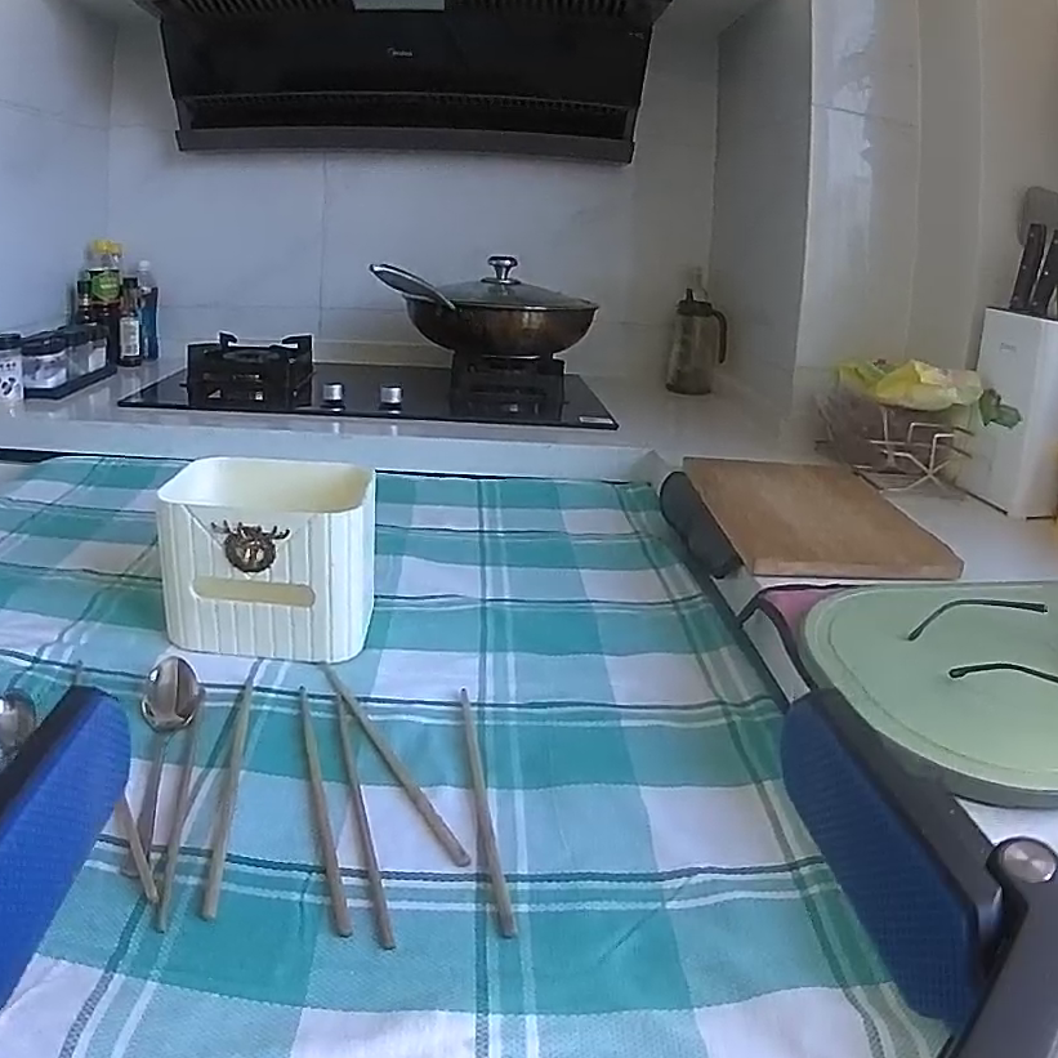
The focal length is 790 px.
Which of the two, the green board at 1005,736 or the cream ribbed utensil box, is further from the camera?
the cream ribbed utensil box

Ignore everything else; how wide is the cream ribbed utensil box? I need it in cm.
about 16.4 centimetres

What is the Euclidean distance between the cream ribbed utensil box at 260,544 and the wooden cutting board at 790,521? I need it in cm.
about 48.8 centimetres

